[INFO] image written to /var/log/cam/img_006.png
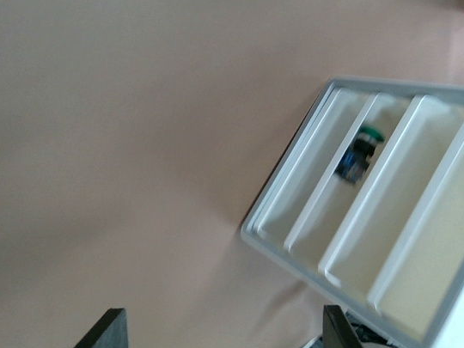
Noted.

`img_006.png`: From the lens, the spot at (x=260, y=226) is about 489 millimeters away.
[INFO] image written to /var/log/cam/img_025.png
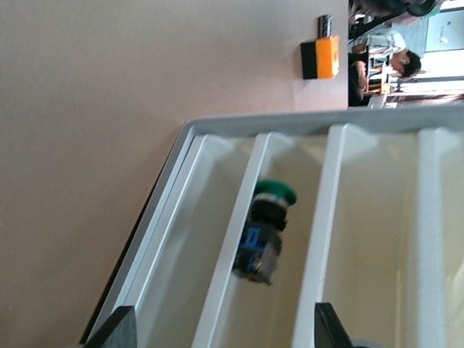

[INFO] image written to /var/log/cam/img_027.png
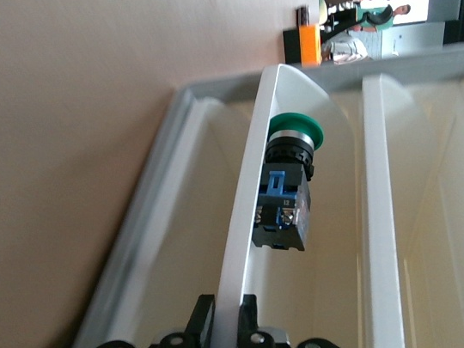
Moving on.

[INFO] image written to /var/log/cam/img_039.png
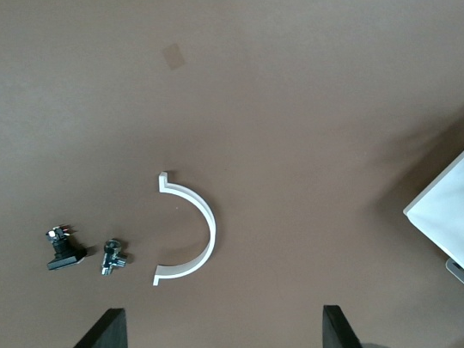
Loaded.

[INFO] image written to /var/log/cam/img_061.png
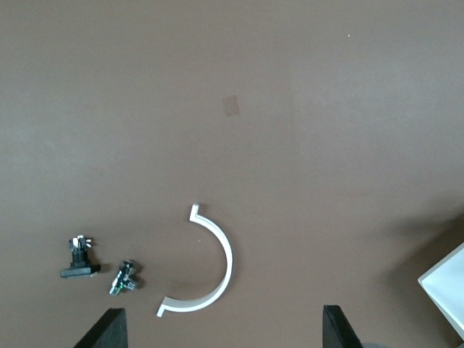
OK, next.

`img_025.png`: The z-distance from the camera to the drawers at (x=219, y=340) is 218 millimeters.
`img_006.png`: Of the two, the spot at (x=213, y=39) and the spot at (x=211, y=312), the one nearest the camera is the spot at (x=213, y=39).
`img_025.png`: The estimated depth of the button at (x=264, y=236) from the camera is 247 millimeters.
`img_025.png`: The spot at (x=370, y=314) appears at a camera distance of 442 millimeters.
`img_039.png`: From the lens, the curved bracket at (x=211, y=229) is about 519 millimeters away.
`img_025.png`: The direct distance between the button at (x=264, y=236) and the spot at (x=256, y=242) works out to 8 millimeters.
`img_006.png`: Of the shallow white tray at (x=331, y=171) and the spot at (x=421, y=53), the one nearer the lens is the shallow white tray at (x=331, y=171).
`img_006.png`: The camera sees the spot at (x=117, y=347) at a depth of 139 millimeters.
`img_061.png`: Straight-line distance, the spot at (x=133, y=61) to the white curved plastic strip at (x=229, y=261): 350 millimeters.
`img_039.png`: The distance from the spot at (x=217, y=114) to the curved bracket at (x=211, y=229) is 175 millimeters.
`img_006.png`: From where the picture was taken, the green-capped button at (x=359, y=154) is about 439 millimeters away.
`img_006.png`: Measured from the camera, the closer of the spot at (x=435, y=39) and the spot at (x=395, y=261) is the spot at (x=395, y=261).
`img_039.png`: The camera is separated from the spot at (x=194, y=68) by 470 millimeters.
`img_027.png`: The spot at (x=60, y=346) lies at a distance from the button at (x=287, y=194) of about 140 millimeters.
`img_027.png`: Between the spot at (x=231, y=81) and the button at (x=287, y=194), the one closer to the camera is the button at (x=287, y=194).
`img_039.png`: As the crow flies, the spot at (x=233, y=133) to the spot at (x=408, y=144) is 270 millimeters.
